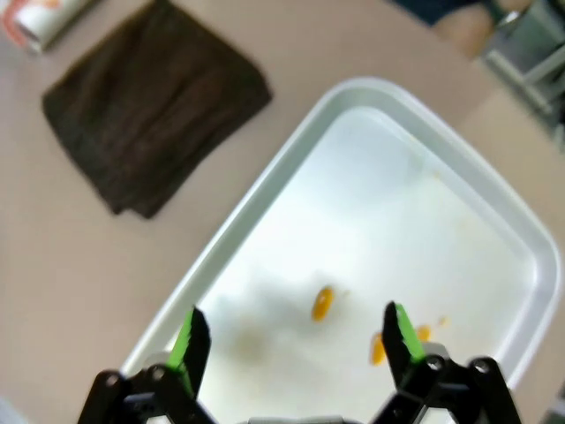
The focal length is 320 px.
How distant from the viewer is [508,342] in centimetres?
24.4

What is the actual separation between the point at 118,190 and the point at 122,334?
11.4cm

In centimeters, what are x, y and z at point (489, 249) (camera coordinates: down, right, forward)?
(2.9, 19.1, 25.5)

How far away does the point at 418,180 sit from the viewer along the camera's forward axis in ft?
0.84

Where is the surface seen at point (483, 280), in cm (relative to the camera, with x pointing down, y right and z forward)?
(5.6, 18.3, 25.1)

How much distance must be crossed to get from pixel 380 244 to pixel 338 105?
0.377ft

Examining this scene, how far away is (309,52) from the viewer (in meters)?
0.27

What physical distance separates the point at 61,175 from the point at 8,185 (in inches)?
2.77

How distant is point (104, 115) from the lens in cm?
23.2

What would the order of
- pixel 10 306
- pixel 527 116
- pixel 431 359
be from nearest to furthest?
pixel 431 359
pixel 10 306
pixel 527 116

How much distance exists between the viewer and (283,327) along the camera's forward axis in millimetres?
233

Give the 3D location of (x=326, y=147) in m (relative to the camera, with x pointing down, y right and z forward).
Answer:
(-0.056, 0.035, 0.252)

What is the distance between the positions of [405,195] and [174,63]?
0.23m

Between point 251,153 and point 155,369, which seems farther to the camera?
point 251,153

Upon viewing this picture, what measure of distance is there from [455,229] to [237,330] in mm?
201

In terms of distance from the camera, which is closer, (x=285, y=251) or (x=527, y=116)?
(x=285, y=251)

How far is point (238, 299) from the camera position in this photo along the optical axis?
23.2 centimetres

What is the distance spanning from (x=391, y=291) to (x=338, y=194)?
0.09m

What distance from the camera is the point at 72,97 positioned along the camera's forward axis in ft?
0.75

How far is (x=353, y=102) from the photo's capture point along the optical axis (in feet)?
0.82

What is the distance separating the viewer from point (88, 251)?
229 millimetres

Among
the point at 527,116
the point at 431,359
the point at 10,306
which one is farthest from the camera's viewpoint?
the point at 527,116

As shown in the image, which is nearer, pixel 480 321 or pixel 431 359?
pixel 431 359
